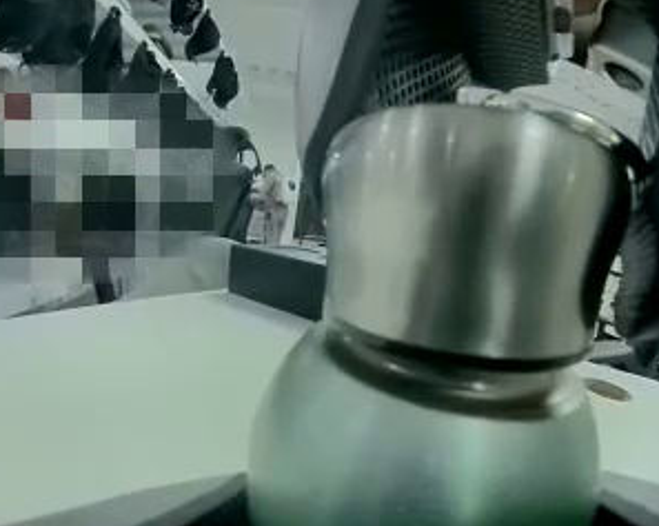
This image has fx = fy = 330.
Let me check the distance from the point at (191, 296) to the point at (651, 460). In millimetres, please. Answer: Estimated: 532 millimetres.
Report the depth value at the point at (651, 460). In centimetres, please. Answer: The depth is 14.5 centimetres.
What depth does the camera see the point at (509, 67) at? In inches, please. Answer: Around 4.2 inches.
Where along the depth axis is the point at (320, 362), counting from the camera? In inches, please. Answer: About 3.1 inches.
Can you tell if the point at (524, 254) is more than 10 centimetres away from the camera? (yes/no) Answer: No.
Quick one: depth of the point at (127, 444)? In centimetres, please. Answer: About 15.4 centimetres from the camera.
